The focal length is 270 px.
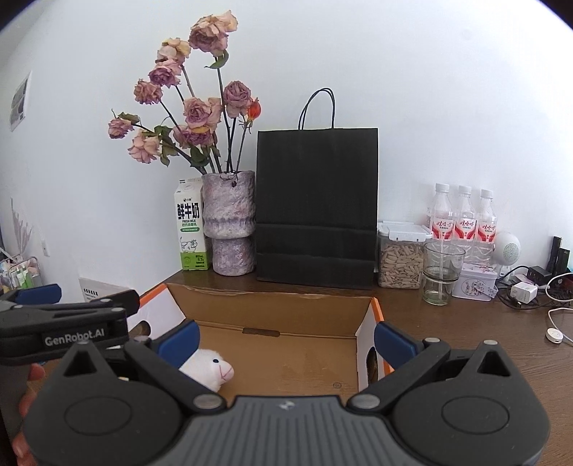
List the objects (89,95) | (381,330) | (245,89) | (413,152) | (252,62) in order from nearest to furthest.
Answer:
(381,330) < (245,89) < (413,152) < (252,62) < (89,95)

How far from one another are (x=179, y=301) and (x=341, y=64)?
625 millimetres

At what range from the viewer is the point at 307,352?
0.344 m

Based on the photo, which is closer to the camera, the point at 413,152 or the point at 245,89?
the point at 245,89

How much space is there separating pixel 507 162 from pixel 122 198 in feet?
3.862

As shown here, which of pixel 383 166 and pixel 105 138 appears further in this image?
pixel 105 138

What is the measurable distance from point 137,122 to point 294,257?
50.7 centimetres

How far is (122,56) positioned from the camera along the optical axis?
2.269 feet

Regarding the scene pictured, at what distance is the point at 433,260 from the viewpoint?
18.32 inches

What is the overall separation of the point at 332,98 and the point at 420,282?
449 millimetres

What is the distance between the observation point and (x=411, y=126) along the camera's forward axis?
1.798 ft

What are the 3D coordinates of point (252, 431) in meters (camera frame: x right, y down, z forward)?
(-0.007, 0.039, 0.042)

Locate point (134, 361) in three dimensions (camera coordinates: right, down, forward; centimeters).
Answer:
(-4.9, 3.9, 6.8)

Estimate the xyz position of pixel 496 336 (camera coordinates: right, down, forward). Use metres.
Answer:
(0.356, 0.164, 0.326)

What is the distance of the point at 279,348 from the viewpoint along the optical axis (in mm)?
355

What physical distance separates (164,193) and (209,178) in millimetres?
276

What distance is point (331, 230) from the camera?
0.542 m

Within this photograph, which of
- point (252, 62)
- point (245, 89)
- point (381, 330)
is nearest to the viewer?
point (381, 330)

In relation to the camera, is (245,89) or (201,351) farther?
(245,89)

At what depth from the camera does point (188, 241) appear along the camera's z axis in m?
0.655

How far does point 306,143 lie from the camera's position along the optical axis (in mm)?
533

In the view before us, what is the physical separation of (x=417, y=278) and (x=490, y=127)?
0.430 meters

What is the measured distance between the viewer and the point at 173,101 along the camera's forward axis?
685 millimetres
